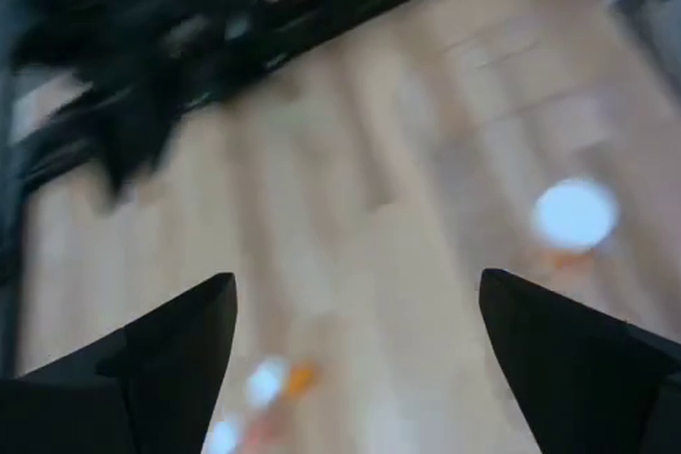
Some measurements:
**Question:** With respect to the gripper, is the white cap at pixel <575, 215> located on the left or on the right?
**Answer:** In the photo, the white cap at pixel <575, 215> is found to the right of the gripper.

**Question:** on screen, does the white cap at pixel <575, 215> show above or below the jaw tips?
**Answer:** The white cap at pixel <575, 215> appears above the jaw tips in the picture.

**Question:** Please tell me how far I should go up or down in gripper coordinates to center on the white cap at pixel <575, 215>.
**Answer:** The TCP, moving up or down in the gripper's frame to center on the white cap at pixel <575, 215>, needs to go 4.2 cm down.

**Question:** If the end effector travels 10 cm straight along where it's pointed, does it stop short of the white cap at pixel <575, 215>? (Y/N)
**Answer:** Y

